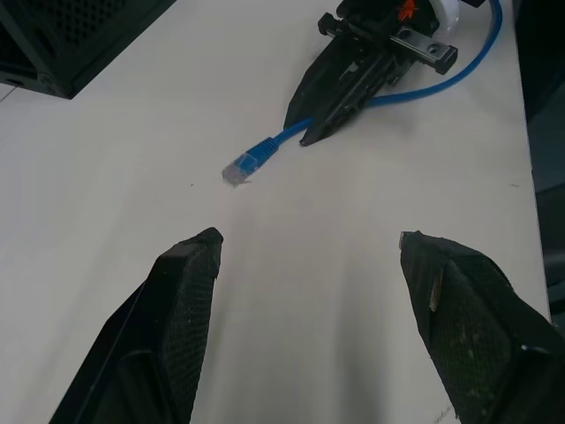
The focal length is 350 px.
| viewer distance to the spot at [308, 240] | 19 cm |
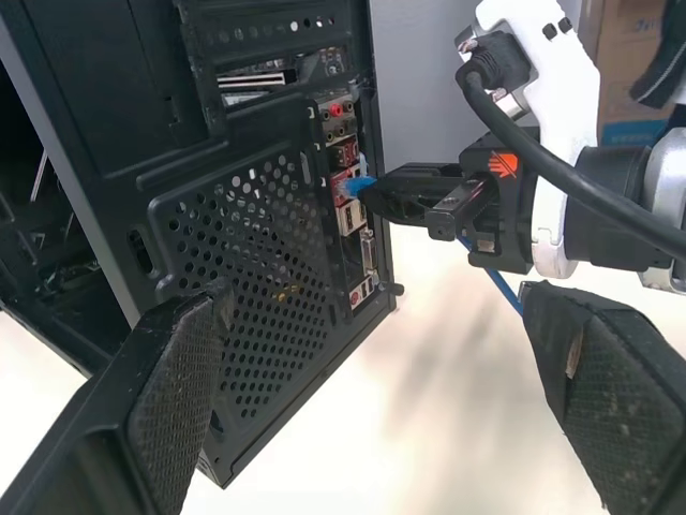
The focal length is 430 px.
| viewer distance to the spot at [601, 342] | 7 cm |
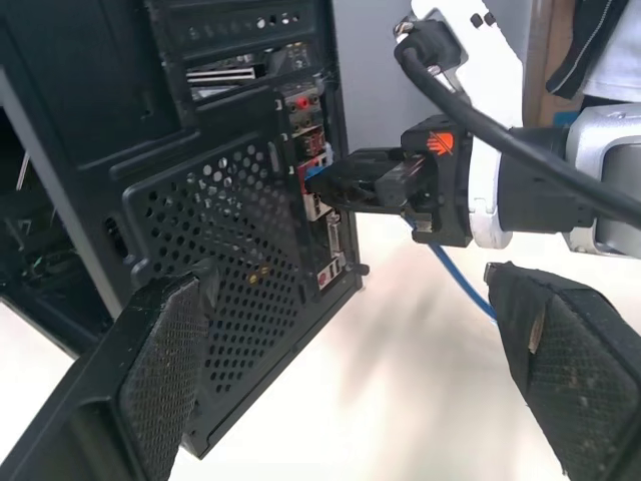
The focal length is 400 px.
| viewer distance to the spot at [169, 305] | 7 cm |
